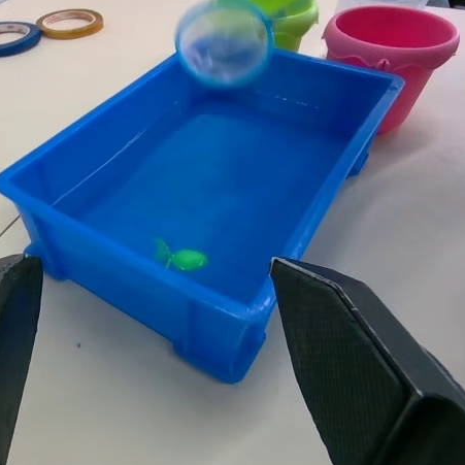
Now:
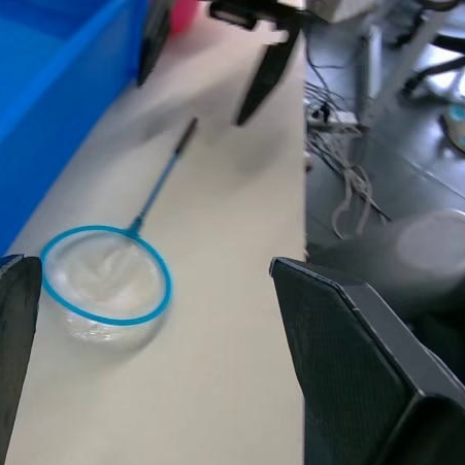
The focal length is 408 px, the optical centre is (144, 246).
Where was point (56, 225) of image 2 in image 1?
hidden
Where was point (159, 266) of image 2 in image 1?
hidden
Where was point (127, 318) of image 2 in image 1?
hidden
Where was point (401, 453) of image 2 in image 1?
on the gripper
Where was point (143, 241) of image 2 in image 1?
hidden
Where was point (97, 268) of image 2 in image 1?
hidden
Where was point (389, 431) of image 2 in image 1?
on the gripper
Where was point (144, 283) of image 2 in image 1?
hidden
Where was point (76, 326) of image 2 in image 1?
hidden
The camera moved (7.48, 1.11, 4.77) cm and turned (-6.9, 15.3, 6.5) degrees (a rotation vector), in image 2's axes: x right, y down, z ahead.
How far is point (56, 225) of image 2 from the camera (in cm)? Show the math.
Same point in image 1: hidden, so can't triangulate
Depth ~ 22.6 cm
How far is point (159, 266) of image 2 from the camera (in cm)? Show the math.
Same point in image 1: hidden, so can't triangulate
Depth ~ 21.7 cm
